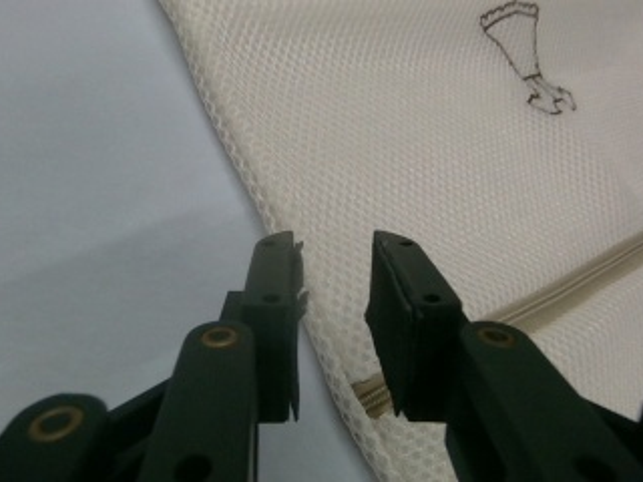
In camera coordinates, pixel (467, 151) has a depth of 8 inches.
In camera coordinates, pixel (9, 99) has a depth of 5 inches.
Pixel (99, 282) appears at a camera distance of 5 inches.
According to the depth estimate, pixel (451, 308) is 3 inches from the camera.
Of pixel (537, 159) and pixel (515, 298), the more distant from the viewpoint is pixel (537, 159).
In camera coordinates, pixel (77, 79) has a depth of 6 inches.
